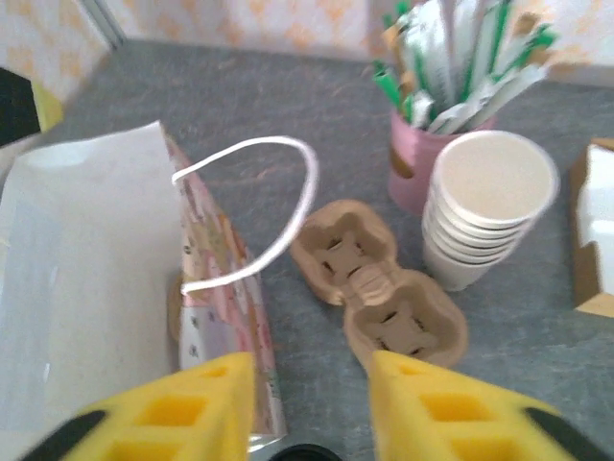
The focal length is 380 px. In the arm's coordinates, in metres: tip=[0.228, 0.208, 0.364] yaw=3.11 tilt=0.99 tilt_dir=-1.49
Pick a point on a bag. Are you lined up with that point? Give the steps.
Bag: pixel (87, 289)
Going straight down, the gripper lands at: (366, 427)
Error right in the image ≈ -0.217 m
Error up in the image ≈ 0.095 m
Image right, in the arm's axes = (cos(yaw), sin(yaw)) = (cos(3.11), sin(3.11)) = (-1.000, 0.032)
Image up, in the arm's axes = (-sin(yaw), cos(yaw)) = (-0.032, -1.000)
Move = error right × image right + error up × image up = -0.217 × (-1.000, 0.032) + 0.095 × (-0.032, -1.000) = (0.214, -0.102) m
Goal = tip + move = (0.228, 0.208) + (0.214, -0.102) = (0.442, 0.106) m
Length of the move = √(0.214² + (-0.102)²) = 0.237 m
Lined up (within 0.02 m)? 0.237 ≥ 0.02, so no
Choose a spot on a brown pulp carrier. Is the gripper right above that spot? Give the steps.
Brown pulp carrier: pixel (379, 293)
Going straight down, the gripper lands at: (366, 427)
Error right in the image ≈ 0.024 m
Error up in the image ≈ 0.119 m
Image right, in the arm's axes = (cos(yaw), sin(yaw)) = (cos(3.11), sin(3.11)) = (-1.000, 0.032)
Image up, in the arm's axes = (-sin(yaw), cos(yaw)) = (-0.032, -1.000)
Move = error right × image right + error up × image up = 0.024 × (-1.000, 0.032) + 0.119 × (-0.032, -1.000) = (-0.028, -0.118) m
Goal = tip + move = (0.228, 0.208) + (-0.028, -0.118) = (0.200, 0.090) m
Length of the move = √((-0.028)² + (-0.118)²) = 0.121 m
Lined up (within 0.02 m)? 0.121 ≥ 0.02, so no
